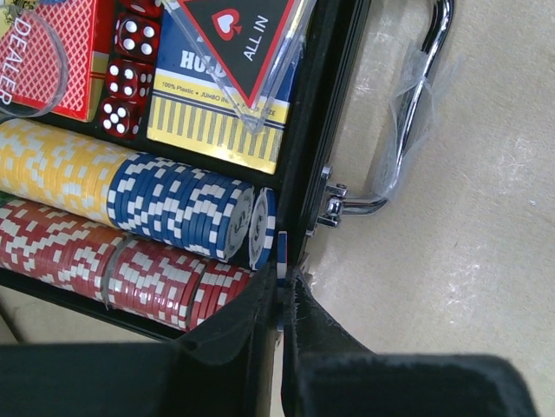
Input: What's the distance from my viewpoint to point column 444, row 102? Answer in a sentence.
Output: Its depth is about 7 inches.
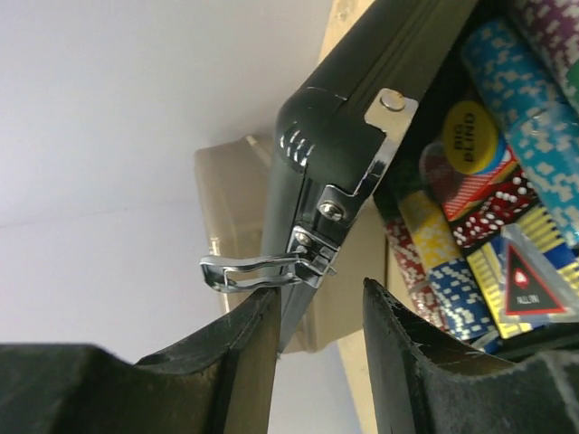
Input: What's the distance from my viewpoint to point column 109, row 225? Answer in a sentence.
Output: Its depth is about 36 inches.
